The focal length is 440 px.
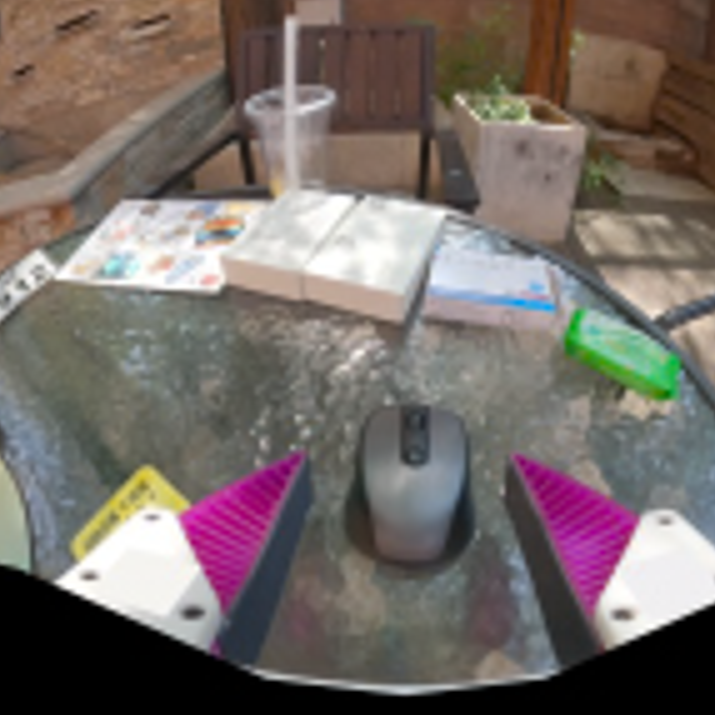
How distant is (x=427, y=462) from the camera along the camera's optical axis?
0.675 ft

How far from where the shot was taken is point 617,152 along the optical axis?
2.215 meters

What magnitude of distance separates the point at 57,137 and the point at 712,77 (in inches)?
200.86

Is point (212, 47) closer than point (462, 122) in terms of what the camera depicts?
No

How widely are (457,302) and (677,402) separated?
17.7 cm

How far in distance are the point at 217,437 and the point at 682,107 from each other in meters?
3.521

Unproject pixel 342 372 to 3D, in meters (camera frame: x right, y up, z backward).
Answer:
(-0.010, -0.010, -0.286)

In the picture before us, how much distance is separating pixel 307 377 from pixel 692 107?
10.999 ft

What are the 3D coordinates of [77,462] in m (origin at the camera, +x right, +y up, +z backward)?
(-0.187, -0.076, -0.239)

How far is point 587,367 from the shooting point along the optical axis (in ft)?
0.896

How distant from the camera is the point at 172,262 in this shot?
374mm

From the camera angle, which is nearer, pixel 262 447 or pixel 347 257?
pixel 262 447

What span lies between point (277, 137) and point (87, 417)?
0.944 feet

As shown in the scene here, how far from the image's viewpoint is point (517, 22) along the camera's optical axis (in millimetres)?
2292

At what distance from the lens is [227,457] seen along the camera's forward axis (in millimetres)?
246

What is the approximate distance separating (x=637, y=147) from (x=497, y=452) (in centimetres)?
293.4

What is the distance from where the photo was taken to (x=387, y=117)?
2.940ft

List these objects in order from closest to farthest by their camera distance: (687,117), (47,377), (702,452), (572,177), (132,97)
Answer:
(702,452)
(47,377)
(572,177)
(687,117)
(132,97)

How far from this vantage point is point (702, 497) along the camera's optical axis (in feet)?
0.635

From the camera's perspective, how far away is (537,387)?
0.267 metres

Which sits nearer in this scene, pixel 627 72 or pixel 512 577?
pixel 512 577

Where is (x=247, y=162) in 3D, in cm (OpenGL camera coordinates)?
(-29.6, 49.2, -102.8)

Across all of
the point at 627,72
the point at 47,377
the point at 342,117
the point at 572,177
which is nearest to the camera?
the point at 47,377
